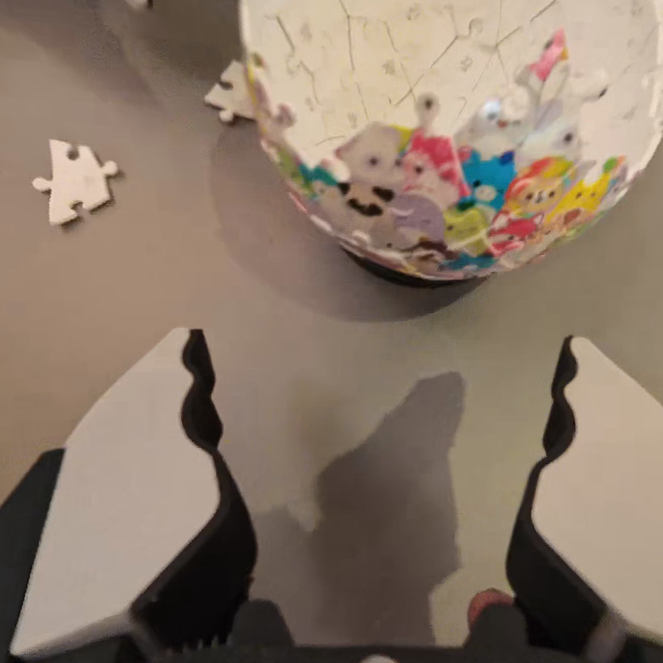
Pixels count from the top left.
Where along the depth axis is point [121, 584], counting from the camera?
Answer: 6.3 cm.
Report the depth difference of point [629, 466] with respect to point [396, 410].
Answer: -11.3 cm.
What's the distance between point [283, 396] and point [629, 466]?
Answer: 13.7 cm.
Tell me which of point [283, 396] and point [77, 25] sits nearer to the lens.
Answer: Point [283, 396].
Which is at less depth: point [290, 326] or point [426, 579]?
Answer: Point [426, 579].
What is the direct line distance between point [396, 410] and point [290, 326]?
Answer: 5.7 cm.
